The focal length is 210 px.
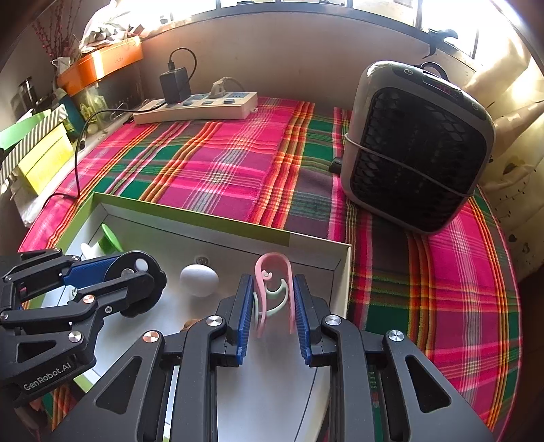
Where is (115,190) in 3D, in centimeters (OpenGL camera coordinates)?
(-19.1, 4.6, -20.3)

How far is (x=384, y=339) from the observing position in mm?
63

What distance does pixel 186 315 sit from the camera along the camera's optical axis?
124mm

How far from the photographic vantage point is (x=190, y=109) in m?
0.289

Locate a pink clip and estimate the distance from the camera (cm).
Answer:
(291, 289), 11.1 cm

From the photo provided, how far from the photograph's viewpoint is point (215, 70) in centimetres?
36.5

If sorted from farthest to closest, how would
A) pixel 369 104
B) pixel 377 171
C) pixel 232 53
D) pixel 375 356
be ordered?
pixel 232 53, pixel 377 171, pixel 369 104, pixel 375 356

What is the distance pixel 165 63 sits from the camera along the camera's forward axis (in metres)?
0.353

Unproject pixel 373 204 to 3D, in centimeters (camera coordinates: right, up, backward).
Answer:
(8.6, 2.0, -15.9)

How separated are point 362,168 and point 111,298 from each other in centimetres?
18.9

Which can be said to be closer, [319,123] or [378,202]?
[378,202]

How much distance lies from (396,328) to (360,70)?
41.3 cm

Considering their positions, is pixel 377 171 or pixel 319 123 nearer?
pixel 377 171

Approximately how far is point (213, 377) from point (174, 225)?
12.3 cm

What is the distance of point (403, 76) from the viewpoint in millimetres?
85

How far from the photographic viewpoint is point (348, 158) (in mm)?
151

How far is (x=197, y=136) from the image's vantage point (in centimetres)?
26.3

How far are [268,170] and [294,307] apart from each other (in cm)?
14.7
